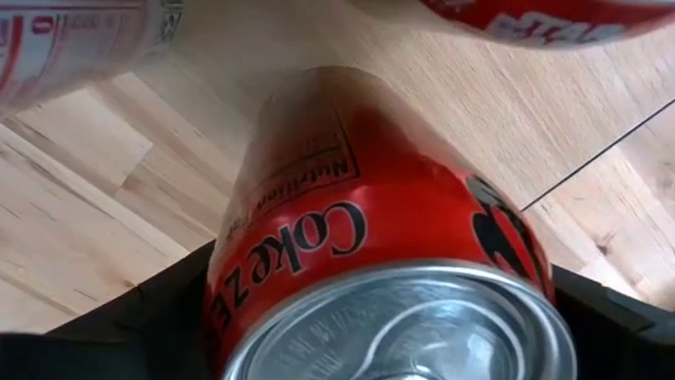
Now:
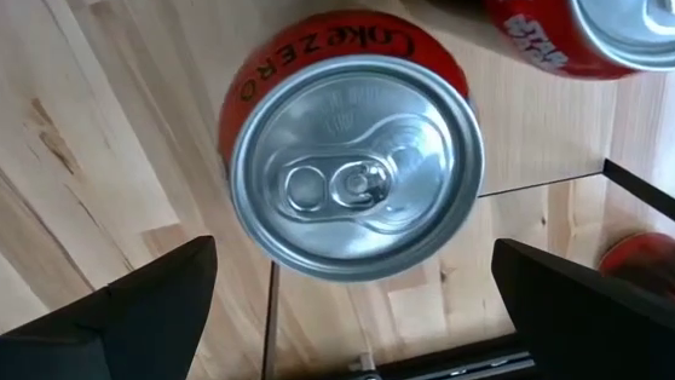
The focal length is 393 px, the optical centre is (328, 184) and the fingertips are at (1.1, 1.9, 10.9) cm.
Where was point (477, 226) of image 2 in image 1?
[612, 179]
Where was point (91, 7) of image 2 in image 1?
[123, 186]
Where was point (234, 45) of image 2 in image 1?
[236, 145]
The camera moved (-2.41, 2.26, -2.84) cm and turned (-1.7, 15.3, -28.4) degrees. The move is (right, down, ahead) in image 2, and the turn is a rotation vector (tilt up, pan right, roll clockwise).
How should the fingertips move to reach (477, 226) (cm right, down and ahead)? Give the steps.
Same point in image 1: (612, 179)
Lens distortion: small
Without the rotation = (612, 179) rotated by (1.7, -15.3, 28.4) degrees = (454, 263)
Shift in y = 263 - 226 = 37 px
Pixels from centre = 263 - 184 = 79 px
Depth = (focal length * move down - pixels from centre * move ahead) / shift = (393 * 2.26 - 79 * (-2.84)) / 37 = (888.18 - (-224.36)) / 37 = 1112.54 / 37 = 30.1 cm
Right of the camera = (x - centre x) * depth / focal length = (477 - 328) * 30.1 / 393 = 11.4 cm
Down from the camera = (y - centre y) * depth / focal length = (226 - 184) * 30.1 / 393 = 3.2 cm
From the fingertips = (right, down, depth) - fingertips = (11.4, 3.2, 30.1) - (1.1, 1.9, 10.9) = (10.3, 1.3, 19.2) cm
Would the fingertips close on that exact spot? no
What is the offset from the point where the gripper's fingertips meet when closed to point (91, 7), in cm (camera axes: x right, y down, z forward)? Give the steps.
Same point in image 1: (123, 186)
Lens distortion: small
Without the rotation = (123, 186) rotated by (1.7, -15.3, 28.4) degrees = (1, 27)
Shift in x = 1 - 91 = -90 px
Pixels from centre = 1 - 328 = -327 px
Depth = (focal length * move right - pixels from centre * move ahead) / shift = (393 * (-2.41) - (-327) * (-2.84)) / (-90) = (-947.13 - 928.68) / (-90) = -1875.81 / (-90) = 20.8 cm
Right of the camera: about -12.7 cm
Down from the camera: about -9.5 cm
From the fingertips = (right, down, depth) - fingertips = (-12.7, -9.5, 20.8) - (1.1, 1.9, 10.9) = (-13.8, -11.4, 9.9) cm
Would the fingertips close on that exact spot? no
